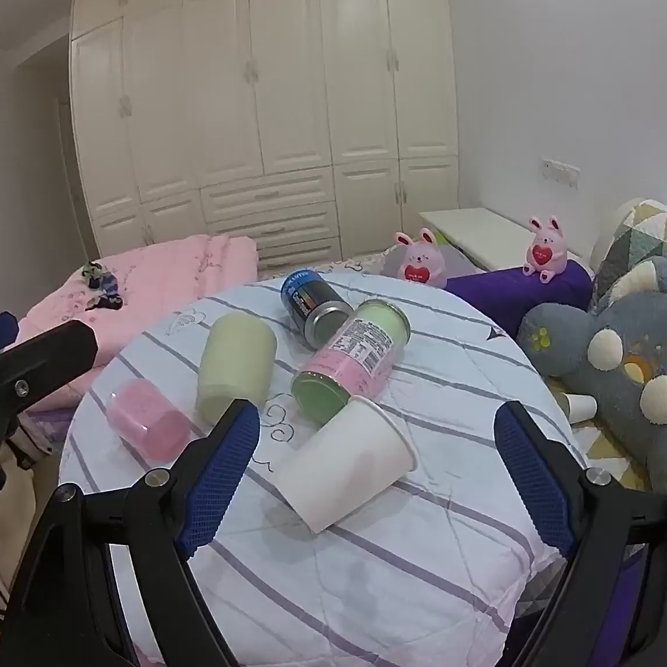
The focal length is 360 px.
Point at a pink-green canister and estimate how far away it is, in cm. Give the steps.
Position in the image: (354, 363)
Endpoints: (329, 341), (381, 388)
Span in the image = sqrt((381 - 329)^2 + (388 - 341)^2) = 70 px
True span ≈ 6.3 cm
Distance = focal length * true span / span in the image = 360 * 6.3 / 70 = 32.4 cm
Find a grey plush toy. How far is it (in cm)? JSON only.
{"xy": [656, 358], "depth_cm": 53.3}
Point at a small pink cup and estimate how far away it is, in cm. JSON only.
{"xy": [145, 418], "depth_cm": 25.4}
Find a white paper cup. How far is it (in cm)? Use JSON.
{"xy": [360, 452], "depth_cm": 22.0}
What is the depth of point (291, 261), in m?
2.15
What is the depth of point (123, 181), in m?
1.65
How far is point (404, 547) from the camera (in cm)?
20.5
